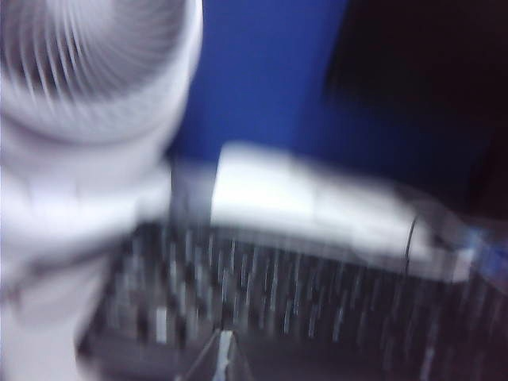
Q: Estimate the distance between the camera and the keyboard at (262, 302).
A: 274 mm.
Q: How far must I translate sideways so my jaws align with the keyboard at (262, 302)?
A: Right 9 mm.
